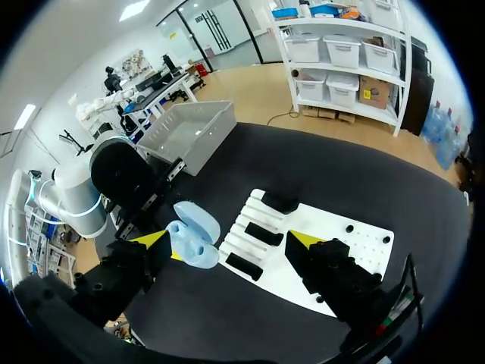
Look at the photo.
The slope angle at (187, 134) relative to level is 2 degrees.
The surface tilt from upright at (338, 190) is 90 degrees.
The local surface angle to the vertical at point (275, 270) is 89 degrees.
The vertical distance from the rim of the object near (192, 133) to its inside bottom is 7.8 cm.
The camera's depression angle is 52 degrees.
